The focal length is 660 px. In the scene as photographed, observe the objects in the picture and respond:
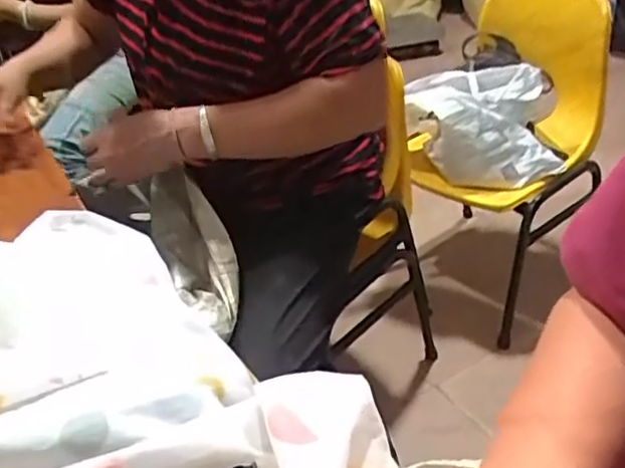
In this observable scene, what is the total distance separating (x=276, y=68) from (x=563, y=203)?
0.759 meters

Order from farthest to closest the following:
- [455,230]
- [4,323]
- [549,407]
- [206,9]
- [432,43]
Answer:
1. [432,43]
2. [455,230]
3. [206,9]
4. [4,323]
5. [549,407]

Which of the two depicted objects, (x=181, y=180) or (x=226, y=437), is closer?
(x=226, y=437)

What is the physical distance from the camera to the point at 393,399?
1197 millimetres

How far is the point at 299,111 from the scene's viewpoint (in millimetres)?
762

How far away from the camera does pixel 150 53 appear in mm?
881

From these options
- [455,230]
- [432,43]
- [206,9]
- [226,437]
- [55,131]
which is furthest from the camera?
[432,43]

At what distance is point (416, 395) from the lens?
120.9 centimetres

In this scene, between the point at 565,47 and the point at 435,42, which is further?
the point at 435,42

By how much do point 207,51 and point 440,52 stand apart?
6.463ft

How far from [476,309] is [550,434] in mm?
1081

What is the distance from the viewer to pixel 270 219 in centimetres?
85.5

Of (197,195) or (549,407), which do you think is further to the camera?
(197,195)

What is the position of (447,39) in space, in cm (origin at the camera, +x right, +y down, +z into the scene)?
(53.7, -77.3, 261.7)

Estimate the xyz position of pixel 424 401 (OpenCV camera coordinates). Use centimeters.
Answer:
(20.5, 30.7, 120.6)

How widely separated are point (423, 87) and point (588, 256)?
0.915 meters

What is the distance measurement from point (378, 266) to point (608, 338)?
2.452 feet

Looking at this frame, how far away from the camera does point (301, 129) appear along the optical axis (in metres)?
0.782

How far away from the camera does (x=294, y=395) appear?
0.438 meters

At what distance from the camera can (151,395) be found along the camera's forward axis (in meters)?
0.450

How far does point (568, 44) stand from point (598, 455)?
1.301 meters

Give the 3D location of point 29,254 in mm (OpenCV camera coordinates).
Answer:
(-256, 19, 596)

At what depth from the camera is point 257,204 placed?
2.828ft
